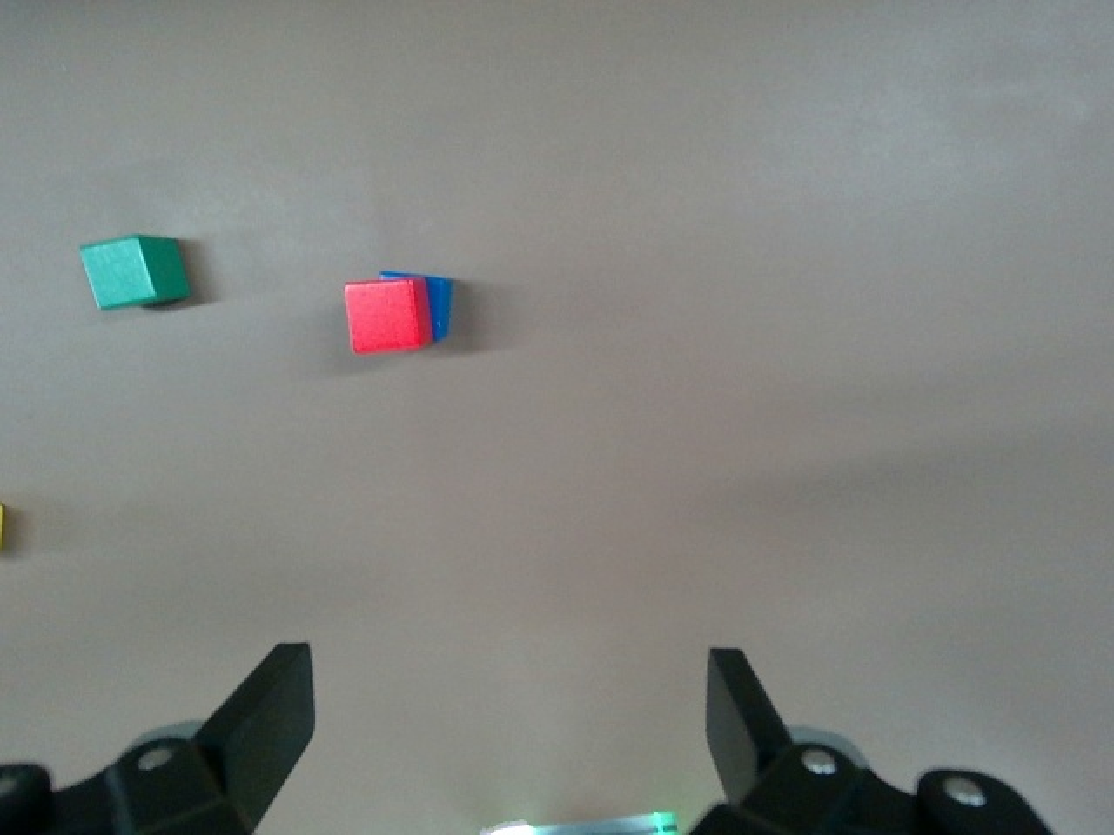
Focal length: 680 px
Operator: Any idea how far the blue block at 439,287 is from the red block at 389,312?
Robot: 6.2 cm
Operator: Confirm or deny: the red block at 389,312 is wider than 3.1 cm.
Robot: Yep
